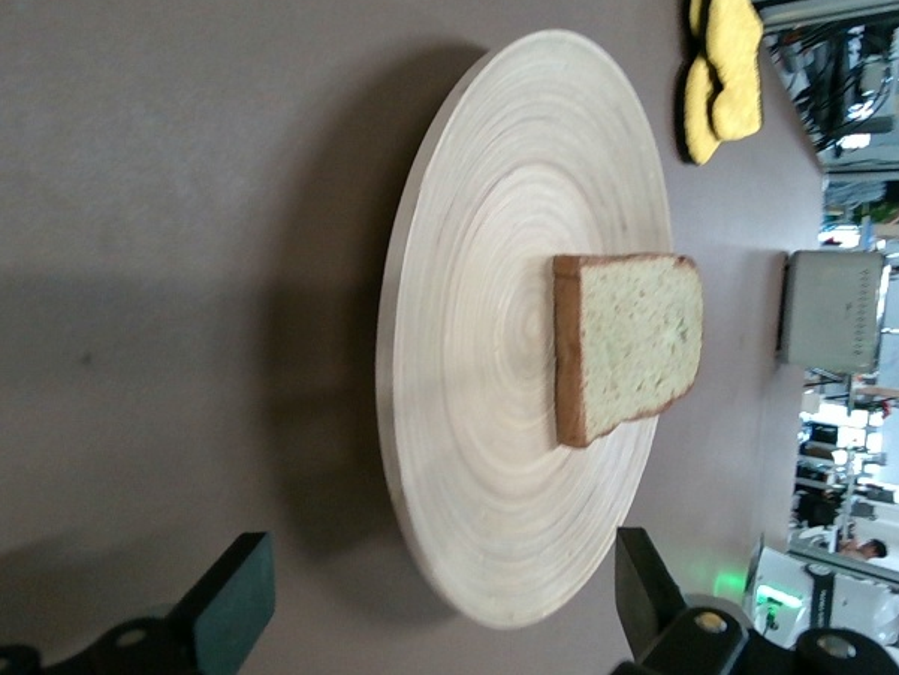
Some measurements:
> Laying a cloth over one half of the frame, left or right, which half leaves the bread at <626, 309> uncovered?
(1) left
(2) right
1
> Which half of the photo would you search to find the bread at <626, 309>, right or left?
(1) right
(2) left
1
